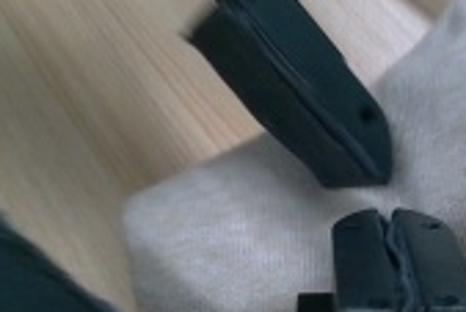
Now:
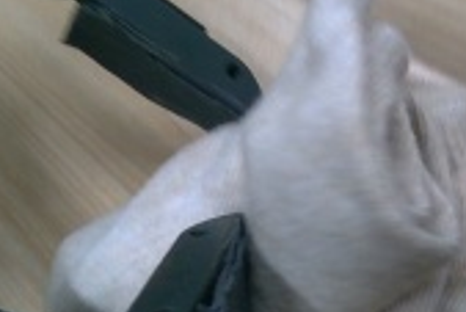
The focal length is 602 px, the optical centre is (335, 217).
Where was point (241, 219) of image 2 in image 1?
[377, 214]
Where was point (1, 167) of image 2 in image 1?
[113, 120]
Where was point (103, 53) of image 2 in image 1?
moved
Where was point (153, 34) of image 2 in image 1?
moved
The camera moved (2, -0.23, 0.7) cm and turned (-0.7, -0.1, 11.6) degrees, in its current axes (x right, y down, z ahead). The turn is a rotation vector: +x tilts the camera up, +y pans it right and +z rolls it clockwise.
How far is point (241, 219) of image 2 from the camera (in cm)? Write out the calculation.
In image 1: (377, 214)
Lens distortion: small
Corrected for the turn = (377, 214) rotated by (0.7, 0.1, -11.6) degrees = (376, 198)
Parallax in x = 376 − 241 = 135 px
Pixels from centre = 376 − 335 = 41 px
Depth = (focal length × move right − pixels from centre × move ahead) / parallax = (602 × 2 − 41 × 0.7) / 135 = (1204 − 28.7) / 135 = 1175.3 / 135 = 8.7 cm
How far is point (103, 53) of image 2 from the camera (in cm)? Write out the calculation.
In image 1: it moved, so can't triangulate
Depth ≈ 11.7 cm
